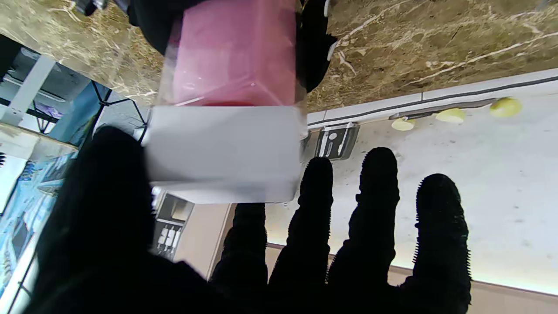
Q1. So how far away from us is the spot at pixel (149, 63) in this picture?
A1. about 0.562 m

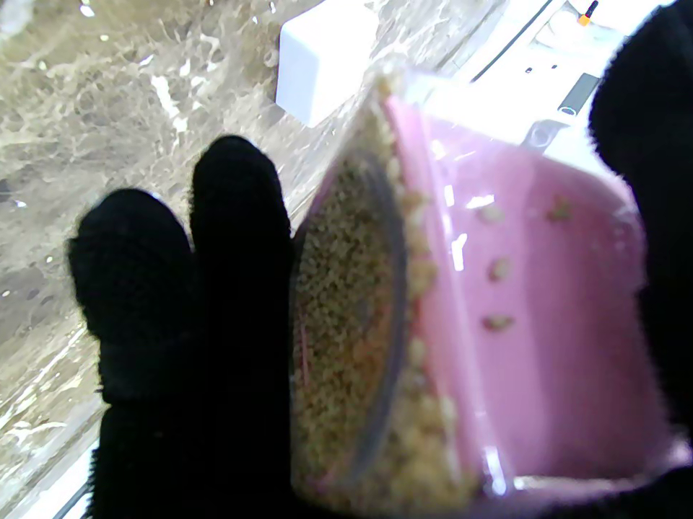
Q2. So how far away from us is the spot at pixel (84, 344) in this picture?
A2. about 0.266 m

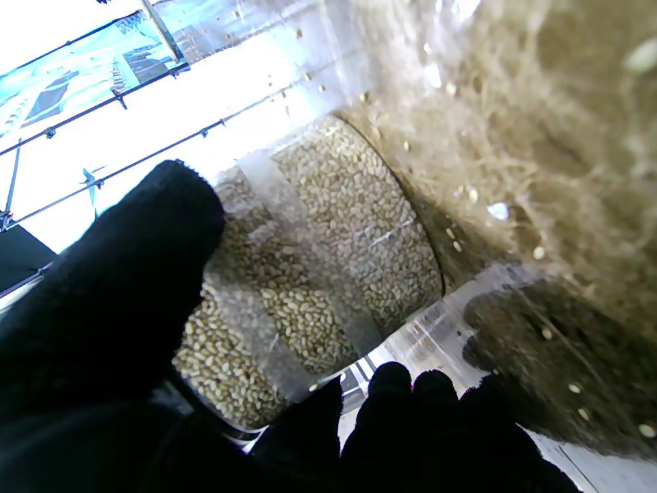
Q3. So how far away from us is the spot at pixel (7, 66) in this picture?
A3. about 2.927 m

